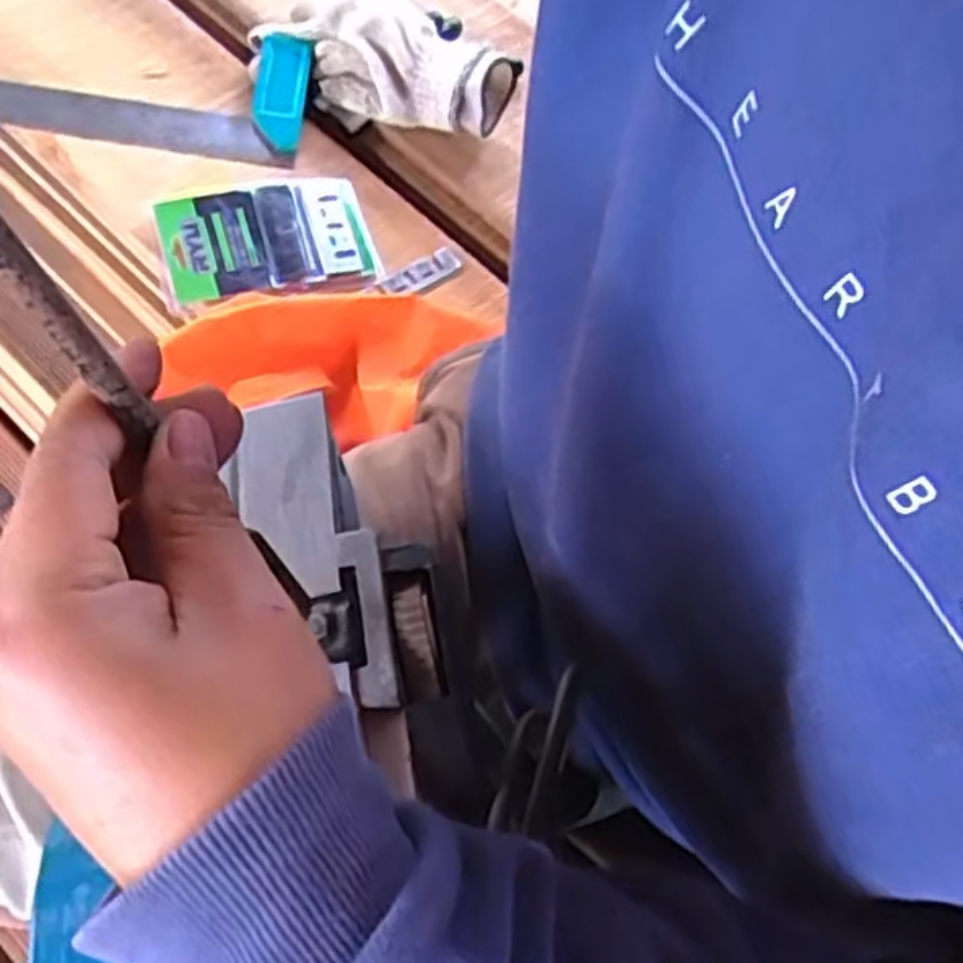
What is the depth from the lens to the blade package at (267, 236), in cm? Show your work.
Edge pixels: (161, 256), (367, 227)
True size across the view ≈ 15.5 cm
Size in pixels = √((367 - 161)² + (256 - 227)²) = 208 px
Focal length ≈ 960 px
Distance from the camera = focal length × true size / size in pixels = 960 × 15.5 / 208 = 71.5 cm
